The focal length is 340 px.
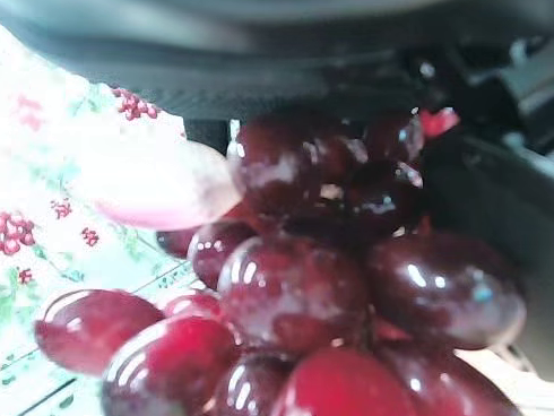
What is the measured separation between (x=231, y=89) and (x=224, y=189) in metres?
0.027

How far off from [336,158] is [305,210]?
1.4cm

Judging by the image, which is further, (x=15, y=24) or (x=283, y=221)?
(x=283, y=221)

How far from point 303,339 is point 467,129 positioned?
48 mm

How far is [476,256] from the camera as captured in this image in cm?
6.2

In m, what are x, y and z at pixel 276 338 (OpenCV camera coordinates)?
(0.000, 0.025, 0.064)

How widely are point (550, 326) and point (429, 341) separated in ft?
0.112

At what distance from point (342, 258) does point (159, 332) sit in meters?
0.040

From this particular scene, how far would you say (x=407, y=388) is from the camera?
60mm

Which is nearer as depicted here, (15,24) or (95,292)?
(15,24)

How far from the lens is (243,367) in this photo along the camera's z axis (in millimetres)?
66

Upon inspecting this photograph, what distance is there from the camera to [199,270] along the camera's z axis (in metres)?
0.092

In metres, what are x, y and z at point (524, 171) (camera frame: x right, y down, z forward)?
(0.038, -0.006, 0.054)

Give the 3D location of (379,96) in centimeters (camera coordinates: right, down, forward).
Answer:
(1.9, -2.0, 6.4)

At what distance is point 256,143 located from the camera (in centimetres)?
7.8

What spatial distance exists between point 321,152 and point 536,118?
39 millimetres

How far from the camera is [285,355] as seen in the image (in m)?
0.065

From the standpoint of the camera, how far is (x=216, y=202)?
8.0 centimetres

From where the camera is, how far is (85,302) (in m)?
0.082

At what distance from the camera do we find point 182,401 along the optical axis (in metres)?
0.064

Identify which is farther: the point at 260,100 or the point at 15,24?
the point at 260,100
